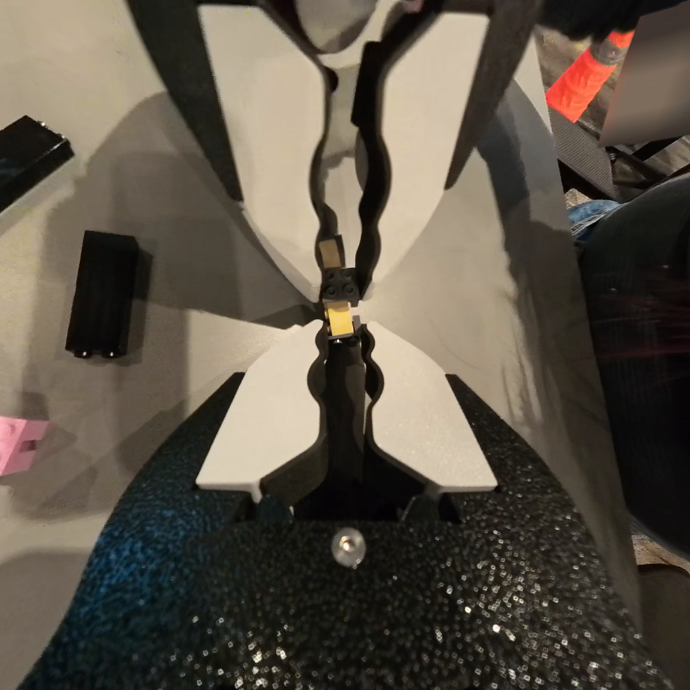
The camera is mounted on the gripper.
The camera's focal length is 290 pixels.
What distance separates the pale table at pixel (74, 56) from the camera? Looks like 13.8 centimeters.
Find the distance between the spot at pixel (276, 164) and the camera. 8.5 centimeters or so.
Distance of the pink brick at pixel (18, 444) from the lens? I'd estimate 9.0 centimeters.
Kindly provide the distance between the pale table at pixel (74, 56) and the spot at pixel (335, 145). 13.1 centimeters or so.
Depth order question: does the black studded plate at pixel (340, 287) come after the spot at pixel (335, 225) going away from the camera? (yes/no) No
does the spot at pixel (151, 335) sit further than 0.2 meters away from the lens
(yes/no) No
